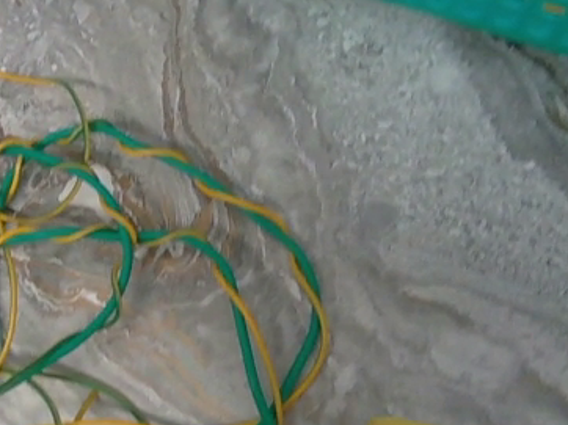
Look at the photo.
Question: How far off is pixel [526, 123] from whoever took this picture in centimetres? Number only.
Answer: 20.8

Question: Which is more close to camera, pixel [405, 378] or pixel [446, 57]?
Answer: pixel [405, 378]

Question: Say the depth of pixel [207, 372]. Report lengths in centimetres. Number only.
Answer: 18.7

Question: How far back from the lens is pixel [8, 250] in centimetres? Number only.
Answer: 19.5

Question: Answer this for the image: pixel [234, 16] closer to the camera than pixel [477, 245]?
Answer: no

Question: How far off is pixel [446, 57] from pixel [8, 250] in centimetres? Number only.
Answer: 16.2

Question: Tell me the distance between pixel [234, 16] and pixel [526, 123]. Report lengths in centimetres. Number only.
Answer: 10.7

Question: Distance from pixel [477, 245] to pixel [405, 378] in centimetres? Number only.
Answer: 4.7

